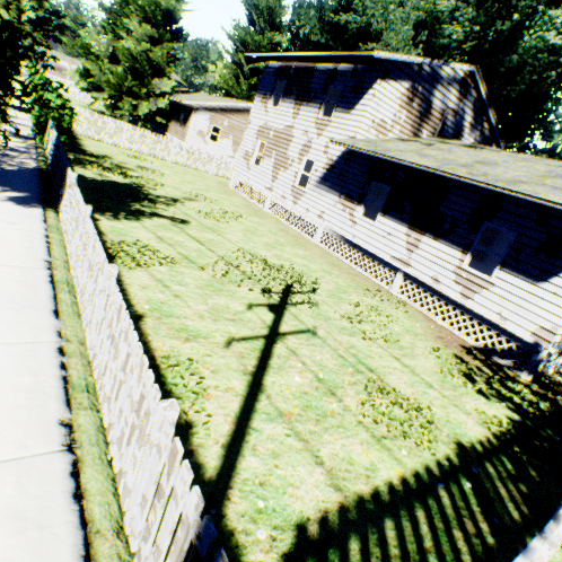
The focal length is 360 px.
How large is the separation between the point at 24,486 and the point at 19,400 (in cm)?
105

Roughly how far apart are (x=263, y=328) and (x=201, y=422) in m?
2.96

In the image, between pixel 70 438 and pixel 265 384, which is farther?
pixel 265 384

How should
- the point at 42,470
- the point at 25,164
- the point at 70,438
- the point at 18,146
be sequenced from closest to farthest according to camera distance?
the point at 42,470, the point at 70,438, the point at 25,164, the point at 18,146

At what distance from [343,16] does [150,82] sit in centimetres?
1952

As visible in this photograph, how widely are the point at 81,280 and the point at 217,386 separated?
9.11 ft

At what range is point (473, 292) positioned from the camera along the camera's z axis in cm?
1081

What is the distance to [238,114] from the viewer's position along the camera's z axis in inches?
1397

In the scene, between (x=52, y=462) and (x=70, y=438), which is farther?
(x=70, y=438)

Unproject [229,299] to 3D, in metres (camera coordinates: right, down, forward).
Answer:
(-1.11, 0.39, 8.11)

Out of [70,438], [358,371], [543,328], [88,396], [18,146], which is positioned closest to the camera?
[70,438]

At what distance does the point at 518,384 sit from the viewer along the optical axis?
9.20 metres

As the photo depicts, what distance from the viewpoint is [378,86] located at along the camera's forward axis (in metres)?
14.6

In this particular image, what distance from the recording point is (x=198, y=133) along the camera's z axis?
113ft

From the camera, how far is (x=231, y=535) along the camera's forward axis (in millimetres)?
3444

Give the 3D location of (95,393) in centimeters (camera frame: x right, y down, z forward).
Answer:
(-214, 129, 442)

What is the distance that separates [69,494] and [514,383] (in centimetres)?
983

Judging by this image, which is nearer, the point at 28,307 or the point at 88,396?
the point at 88,396

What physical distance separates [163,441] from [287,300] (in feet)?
21.3

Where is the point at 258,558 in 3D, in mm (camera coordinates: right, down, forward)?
(-181, 2451, 3335)

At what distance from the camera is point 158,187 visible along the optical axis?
16.5 m

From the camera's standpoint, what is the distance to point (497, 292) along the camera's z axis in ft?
33.7

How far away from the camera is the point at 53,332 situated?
16.7 feet
